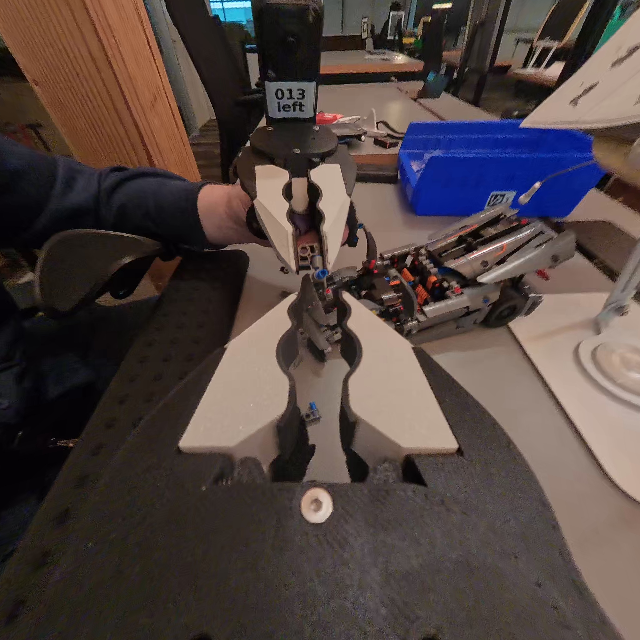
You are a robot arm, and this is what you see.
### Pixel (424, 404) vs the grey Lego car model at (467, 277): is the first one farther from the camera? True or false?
false

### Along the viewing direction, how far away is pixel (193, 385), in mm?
79 millimetres

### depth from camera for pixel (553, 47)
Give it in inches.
81.0 inches

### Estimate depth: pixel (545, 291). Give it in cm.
34.9 centimetres

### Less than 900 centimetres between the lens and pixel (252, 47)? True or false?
true

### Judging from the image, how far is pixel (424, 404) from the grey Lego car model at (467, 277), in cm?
24.7 centimetres

